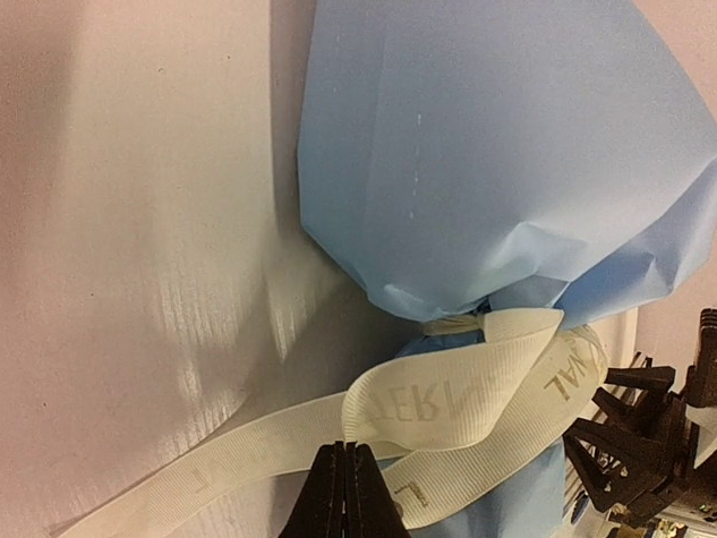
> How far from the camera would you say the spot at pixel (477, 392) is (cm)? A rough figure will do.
10 centimeters
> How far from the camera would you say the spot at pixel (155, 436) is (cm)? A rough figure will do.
11 centimeters
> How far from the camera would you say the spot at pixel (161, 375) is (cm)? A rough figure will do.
11 centimeters
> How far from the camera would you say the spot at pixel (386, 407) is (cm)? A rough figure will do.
11 centimeters
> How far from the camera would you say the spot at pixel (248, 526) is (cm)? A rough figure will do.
13 centimeters
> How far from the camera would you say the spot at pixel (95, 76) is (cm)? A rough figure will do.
9 centimeters
